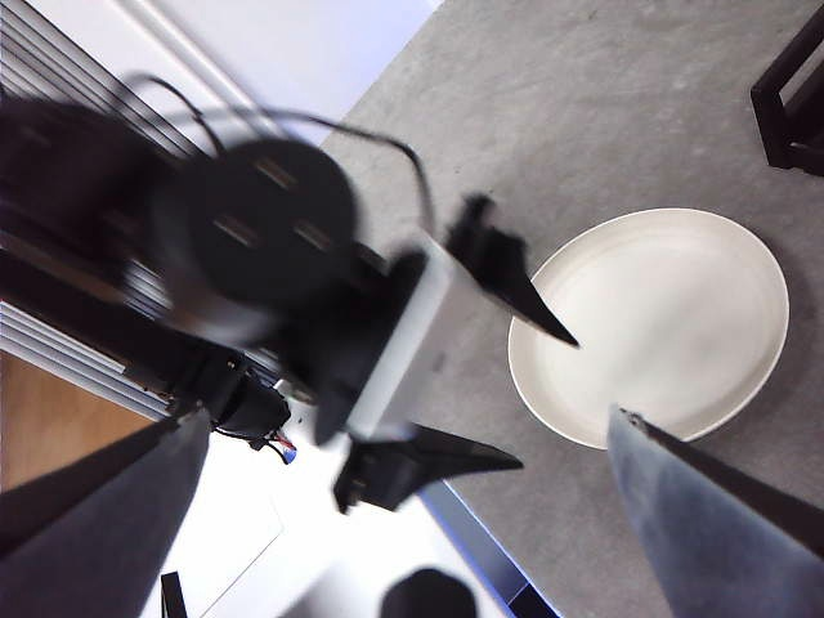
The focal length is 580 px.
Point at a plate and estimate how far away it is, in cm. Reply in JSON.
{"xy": [652, 322], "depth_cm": 44.0}
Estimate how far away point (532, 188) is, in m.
0.595
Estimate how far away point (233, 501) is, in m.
0.614
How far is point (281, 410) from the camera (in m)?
0.625
